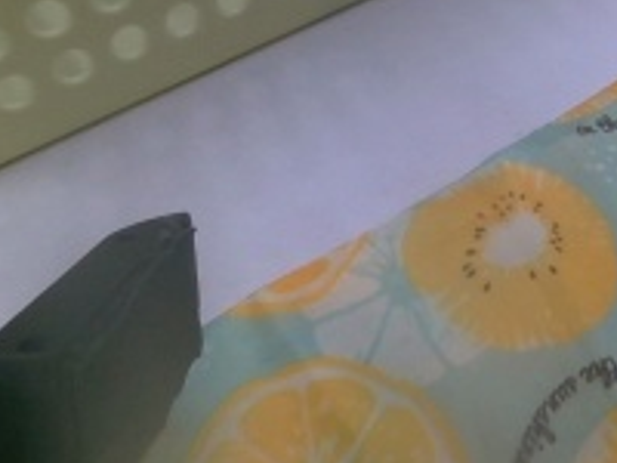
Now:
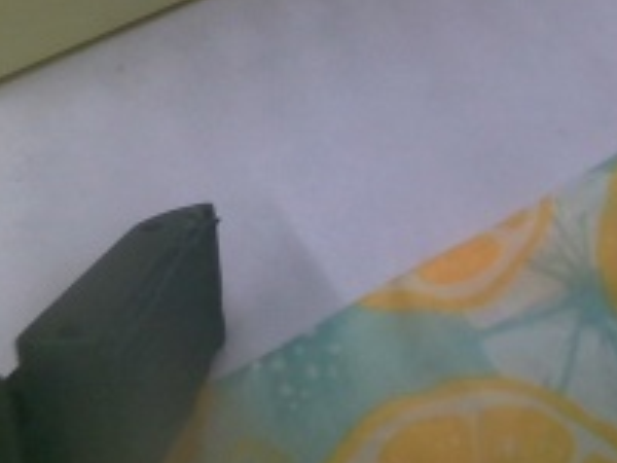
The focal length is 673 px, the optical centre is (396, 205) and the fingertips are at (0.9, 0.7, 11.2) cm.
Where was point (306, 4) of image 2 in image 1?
[206, 110]
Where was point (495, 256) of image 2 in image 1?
[325, 270]
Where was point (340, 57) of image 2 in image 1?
[233, 142]
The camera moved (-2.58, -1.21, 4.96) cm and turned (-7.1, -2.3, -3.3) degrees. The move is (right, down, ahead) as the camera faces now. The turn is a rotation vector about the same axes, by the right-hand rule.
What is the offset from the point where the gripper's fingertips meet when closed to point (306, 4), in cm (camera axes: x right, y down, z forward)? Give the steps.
Same point in image 1: (206, 110)
Lens distortion: small
Corrected for the turn = (206, 110) rotated by (7.1, 2.3, 3.3) degrees = (239, 14)
Parallax in x = 239 - 306 = -67 px
Pixels from centre = 239 - 396 = -157 px
Depth = (focal length · move right - pixels from centre · move ahead) / parallax = (673 · (-2.58) - (-157) · 4.96) / (-67) = (-1736.34 - (-778.72)) / (-67) = -957.62 / (-67) = 14.3 cm
Right of the camera = (x - centre x) · depth / focal length = (306 - 396) · 14.3 / 673 = -1.9 cm
Down from the camera = (y - centre y) · depth / focal length = (4 - 205) · 14.3 / 673 = -4.3 cm
From the fingertips = (right, down, depth) - fingertips = (-1.9, -4.3, 14.3) - (0.9, 0.7, 11.2) = (-2.8, -5.0, 3.1) cm
Would closing now pinch that exact spot? no
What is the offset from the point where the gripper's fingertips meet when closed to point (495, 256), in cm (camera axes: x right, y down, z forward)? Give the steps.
Same point in image 1: (325, 270)
Lens distortion: small
Corrected for the turn = (325, 270) rotated by (7.1, 2.3, 3.3) degrees = (351, 183)
Parallax in x = 351 - 495 = -144 px
Pixels from centre = 351 - 396 = -45 px
Depth = (focal length · move right - pixels from centre · move ahead) / parallax = (673 · (-2.58) - (-45) · 4.96) / (-144) = (-1736.34 - (-223.2)) / (-144) = -1513.14 / (-144) = 10.5 cm
Right of the camera = (x - centre x) · depth / focal length = (495 - 396) · 10.5 / 673 = 1.5 cm
Down from the camera = (y - centre y) · depth / focal length = (256 - 205) · 10.5 / 673 = 0.8 cm
From the fingertips = (right, down, depth) - fingertips = (1.5, 0.8, 10.5) - (0.9, 0.7, 11.2) = (0.6, 0.1, -0.7) cm
Would closing now pinch that exact spot? yes
